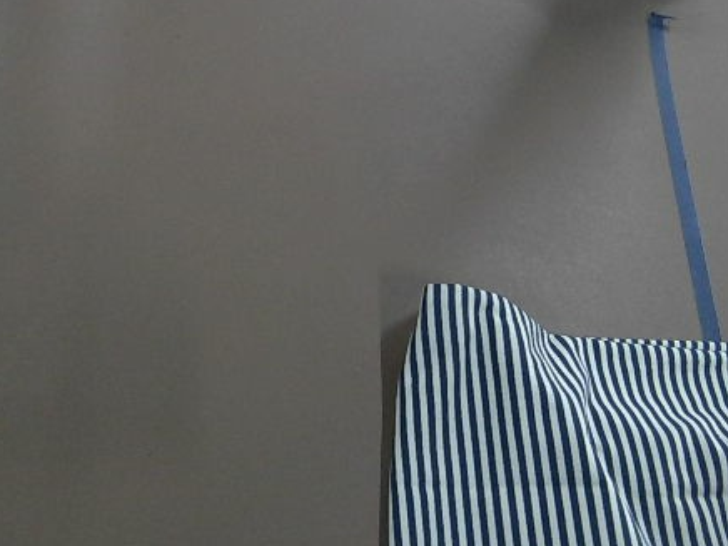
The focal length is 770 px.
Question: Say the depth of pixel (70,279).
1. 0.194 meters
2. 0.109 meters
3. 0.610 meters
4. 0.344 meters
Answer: 4.

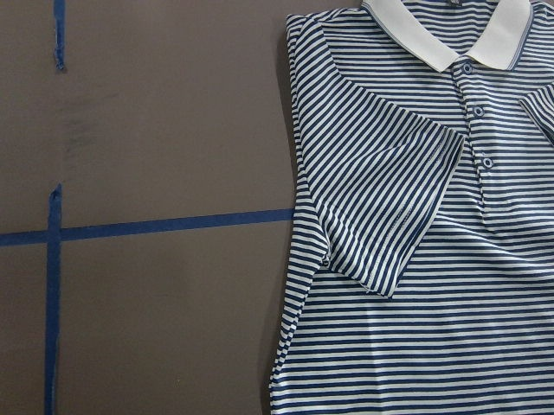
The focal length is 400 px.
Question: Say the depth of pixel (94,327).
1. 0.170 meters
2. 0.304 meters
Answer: 2.

